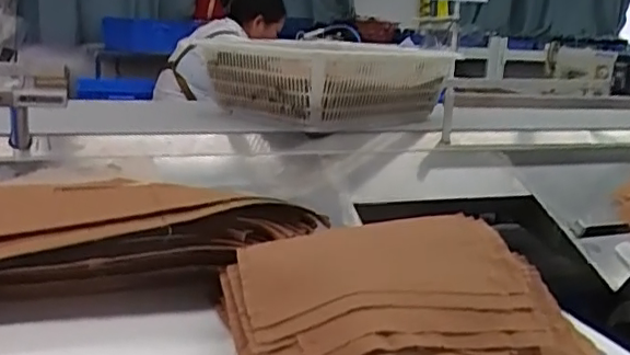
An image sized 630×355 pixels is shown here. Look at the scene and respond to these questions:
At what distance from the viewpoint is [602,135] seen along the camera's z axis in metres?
1.32

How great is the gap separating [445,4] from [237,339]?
1.81 m

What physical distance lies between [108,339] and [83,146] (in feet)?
1.60

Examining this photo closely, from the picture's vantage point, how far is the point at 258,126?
3.603 feet

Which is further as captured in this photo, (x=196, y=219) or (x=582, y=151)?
(x=582, y=151)

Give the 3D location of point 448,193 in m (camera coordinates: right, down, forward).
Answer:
(0.229, 0.027, 1.084)

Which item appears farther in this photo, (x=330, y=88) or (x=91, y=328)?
(x=330, y=88)

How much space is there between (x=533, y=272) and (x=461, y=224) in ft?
0.26

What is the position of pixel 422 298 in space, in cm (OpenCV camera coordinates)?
(8.2, 9.2, 48.4)

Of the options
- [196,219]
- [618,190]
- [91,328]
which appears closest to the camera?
[91,328]

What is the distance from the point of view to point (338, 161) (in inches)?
41.38

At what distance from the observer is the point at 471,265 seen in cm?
51.7

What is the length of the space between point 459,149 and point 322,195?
0.916ft

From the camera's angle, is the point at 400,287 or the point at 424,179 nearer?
the point at 400,287

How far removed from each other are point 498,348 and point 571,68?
2297 mm

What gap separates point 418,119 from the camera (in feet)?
4.32

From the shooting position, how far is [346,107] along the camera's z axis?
44.45 inches

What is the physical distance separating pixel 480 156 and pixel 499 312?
2.179 feet

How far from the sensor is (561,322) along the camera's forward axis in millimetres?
539

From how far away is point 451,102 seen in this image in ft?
3.75

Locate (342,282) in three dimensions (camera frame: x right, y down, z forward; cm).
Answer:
(2.1, 7.9, 48.2)

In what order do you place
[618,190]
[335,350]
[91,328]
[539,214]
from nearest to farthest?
[335,350] < [91,328] < [539,214] < [618,190]

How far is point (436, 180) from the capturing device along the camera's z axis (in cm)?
108.5
